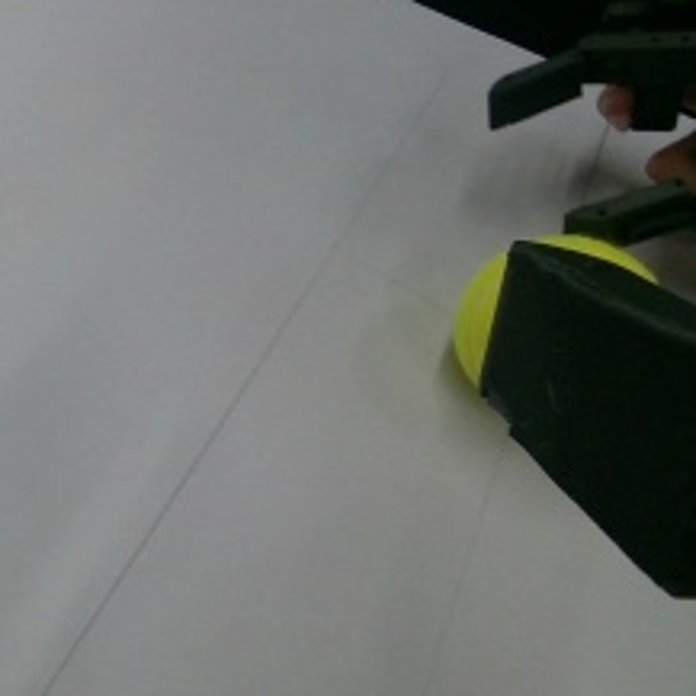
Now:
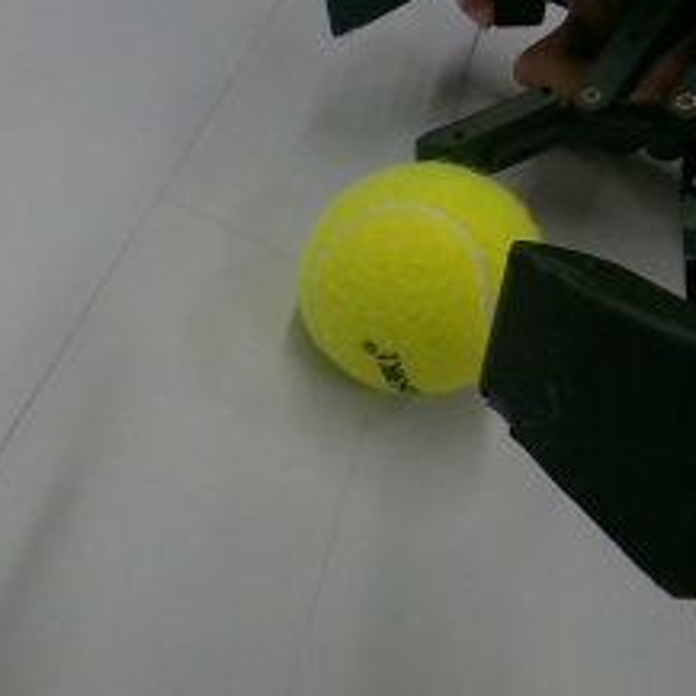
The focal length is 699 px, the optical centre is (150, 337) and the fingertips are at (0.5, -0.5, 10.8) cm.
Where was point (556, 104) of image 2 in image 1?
[687, 193]
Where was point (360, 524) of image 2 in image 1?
[500, 524]
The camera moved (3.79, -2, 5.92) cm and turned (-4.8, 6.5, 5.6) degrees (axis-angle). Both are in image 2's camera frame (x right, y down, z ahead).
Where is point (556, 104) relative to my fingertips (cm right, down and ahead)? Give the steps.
In image 1: (687, 193)
Lens distortion: small
Without the rotation = (687, 193) rotated by (4.8, -6.5, -5.6) degrees = (563, 98)
Shift in x = 563 - 556 = 7 px, too small to triangulate
Depth by eye ≈ 20.4 cm
Right of the camera ≈ 12.0 cm
Down from the camera ≈ -6.9 cm
From the fingertips = (right, down, depth) - fingertips = (12.0, -6.9, 20.4) - (0.5, -0.5, 10.8) = (11.5, -6.4, 9.6) cm
Between the fingers? no
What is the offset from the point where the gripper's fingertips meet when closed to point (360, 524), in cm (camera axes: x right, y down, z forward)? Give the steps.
In image 1: (500, 524)
Lens distortion: small
Without the rotation = (500, 524) rotated by (4.8, -6.5, -5.6) degrees = (414, 426)
Shift in y = 426 - 524 = -98 px
Pixels from centre = 426 - 337 = 89 px
Depth = (focal length * move down - pixels from centre * move ahead) / shift = (699 * (-2) - 89 * 5.92) / (-98) = (-1398 - 526.88) / (-98) = -1924.88 / (-98) = 19.6 cm
Right of the camera = (x - centre x) * depth / focal length = (360 - 150) * 19.6 / 699 = 5.9 cm
Down from the camera = (y - centre y) * depth / focal length = (524 - 337) * 19.6 / 699 = 5.2 cm
From the fingertips = (right, down, depth) - fingertips = (5.9, 5.2, 19.6) - (0.5, -0.5, 10.8) = (5.4, 5.7, 8.8) cm
Between the fingers? no
